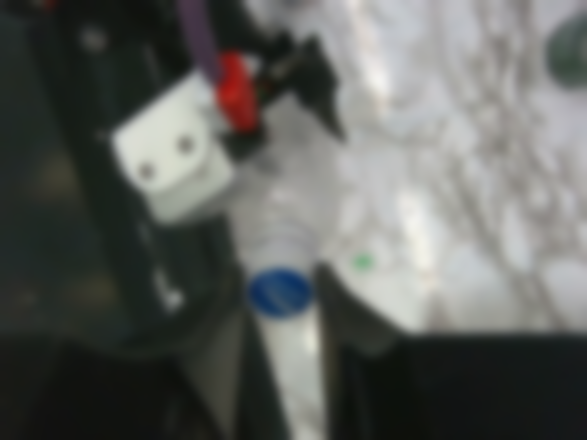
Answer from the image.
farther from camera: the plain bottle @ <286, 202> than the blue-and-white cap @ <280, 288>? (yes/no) Yes.
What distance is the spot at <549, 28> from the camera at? 32.6 centimeters.
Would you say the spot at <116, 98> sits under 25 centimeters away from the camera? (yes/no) No.
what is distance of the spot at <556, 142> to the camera 34.3 centimeters.
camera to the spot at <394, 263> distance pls 38.8 centimeters.
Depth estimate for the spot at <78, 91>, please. 39.8 centimeters.
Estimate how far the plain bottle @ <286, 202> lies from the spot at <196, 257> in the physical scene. 27.9 centimeters.
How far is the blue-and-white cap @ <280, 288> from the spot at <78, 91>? 39.3 centimeters.
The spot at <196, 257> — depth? 42.2 centimeters.
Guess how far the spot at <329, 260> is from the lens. 39.8 centimeters.
